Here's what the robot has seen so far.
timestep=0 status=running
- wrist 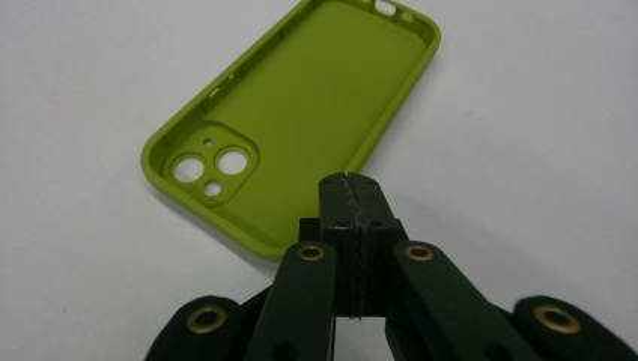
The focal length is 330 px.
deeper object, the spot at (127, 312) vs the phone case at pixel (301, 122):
The phone case at pixel (301, 122).
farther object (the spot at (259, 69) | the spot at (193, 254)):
The spot at (259, 69).
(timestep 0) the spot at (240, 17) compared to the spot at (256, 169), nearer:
The spot at (256, 169).
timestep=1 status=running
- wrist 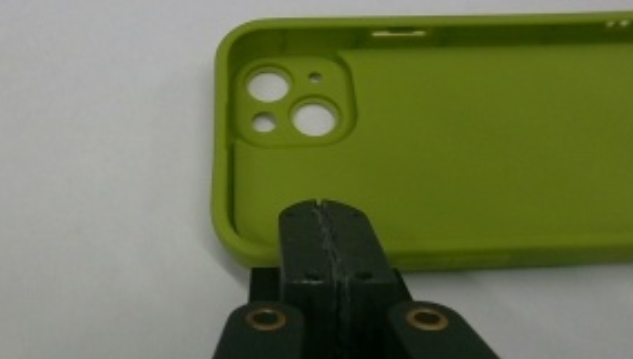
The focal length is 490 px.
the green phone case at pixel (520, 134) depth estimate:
5.2 in.
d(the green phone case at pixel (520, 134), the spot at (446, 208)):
1.4 in.
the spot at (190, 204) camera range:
5.1 in.
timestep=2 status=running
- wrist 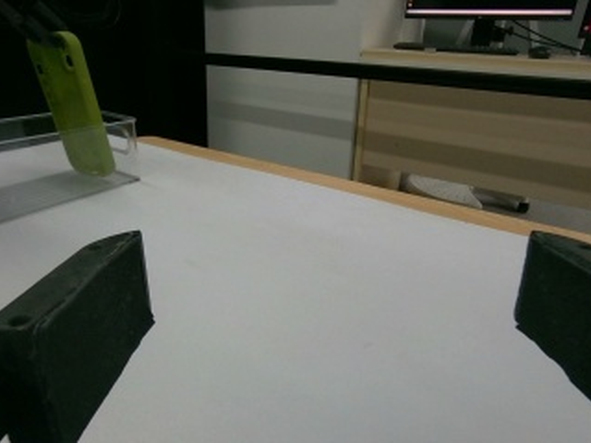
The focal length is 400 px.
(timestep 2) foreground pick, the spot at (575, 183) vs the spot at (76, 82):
The spot at (76, 82).
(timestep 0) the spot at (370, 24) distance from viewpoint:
7.3 in.
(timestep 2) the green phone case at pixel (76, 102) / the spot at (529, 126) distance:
49.3 in.
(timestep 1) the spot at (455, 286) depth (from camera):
4.1 in.
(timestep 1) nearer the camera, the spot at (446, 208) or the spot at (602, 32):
The spot at (446, 208).
